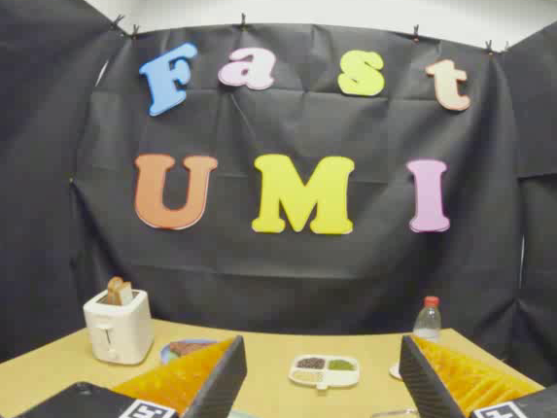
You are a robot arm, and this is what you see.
Of the two, the spot at (240, 135) and the divided white snack tray at pixel (324, 371), the farther is the spot at (240, 135).
In the comparison between the spot at (409, 14) and the white toaster at pixel (119, 326), the closer to the camera is the white toaster at pixel (119, 326).
When the red cap at pixel (433, 302) and the spot at (211, 284) are compared by distance to the camera, the closer is the red cap at pixel (433, 302).
Measured from the camera, the spot at (388, 62) is 1109 mm away.
The estimated depth of the spot at (411, 133) from the camera is 1075 mm.
The direct distance between the white toaster at pixel (119, 326) and the red cap at pixel (433, 302) works out to 685 mm.
The camera depth at the spot at (321, 73) is 1123 mm.
The actual distance between the divided white snack tray at pixel (324, 371) and the spot at (409, 14) is close to 1646 mm.
